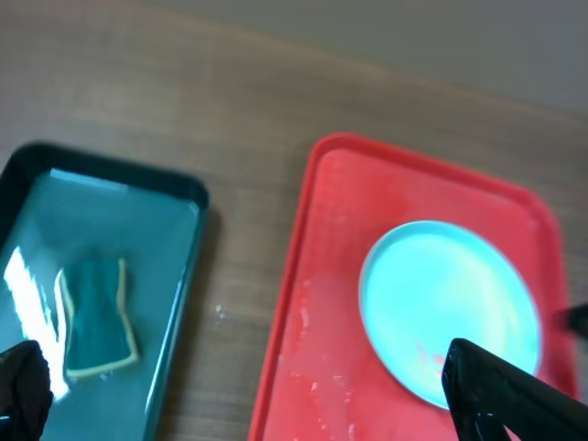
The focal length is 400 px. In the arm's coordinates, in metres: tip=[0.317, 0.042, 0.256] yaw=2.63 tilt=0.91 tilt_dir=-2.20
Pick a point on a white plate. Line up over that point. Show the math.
White plate: pixel (444, 293)
Where the gripper would land: (199, 397)
Gap right in the picture ≈ 0.245 m
Gap up in the picture ≈ 0.099 m
Picture right, in the arm's axes = (cos(yaw), sin(yaw)) = (cos(2.63), sin(2.63)) = (-0.872, 0.490)
Picture up, in the arm's axes = (-sin(yaw), cos(yaw)) = (-0.490, -0.872)
Move = gap right × picture right + gap up × picture up = 0.245 × (-0.872, 0.490) + 0.099 × (-0.490, -0.872) = (-0.262, 0.034) m
New position = tip + move = (0.317, 0.042) + (-0.262, 0.034) = (0.055, 0.076) m
Distance to move = √((-0.262)² + 0.034²) = 0.264 m
Lined up before the move (within 0.02 m)? 0.264 ≥ 0.02, so no
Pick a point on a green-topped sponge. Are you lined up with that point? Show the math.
Green-topped sponge: pixel (92, 281)
Where the gripper would land: (199, 397)
Gap right in the picture ≈ -0.095 m
Gap up in the picture ≈ 0.086 m
Picture right, in the arm's axes = (cos(yaw), sin(yaw)) = (cos(2.63), sin(2.63)) = (-0.872, 0.490)
Picture up, in the arm's axes = (-sin(yaw), cos(yaw)) = (-0.490, -0.872)
Move = gap right × picture right + gap up × picture up = -0.095 × (-0.872, 0.490) + 0.086 × (-0.490, -0.872) = (0.041, -0.122) m
New position = tip + move = (0.317, 0.042) + (0.041, -0.122) = (0.358, -0.080) m
Distance to move = √(0.041² + (-0.122)²) = 0.129 m
Lined up (within 0.02 m)? 0.129 ≥ 0.02, so no
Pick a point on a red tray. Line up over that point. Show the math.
Red tray: pixel (332, 397)
Where the gripper would land: (199, 397)
Gap right in the picture ≈ 0.117 m
Gap up in the picture ≈ 0.000 m
Picture right, in the arm's axes = (cos(yaw), sin(yaw)) = (cos(2.63), sin(2.63)) = (-0.872, 0.490)
Picture up, in the arm's axes = (-sin(yaw), cos(yaw)) = (-0.490, -0.872)
Move = gap right × picture right + gap up × picture up = 0.117 × (-0.872, 0.490) + 0.000 × (-0.490, -0.872) = (-0.102, 0.057) m
New position = tip + move = (0.317, 0.042) + (-0.102, 0.057) = (0.215, 0.099) m
Distance to move = √((-0.102)² + 0.057²) = 0.117 m
Lined up before the move (within 0.02 m)? 0.117 ≥ 0.02, so no
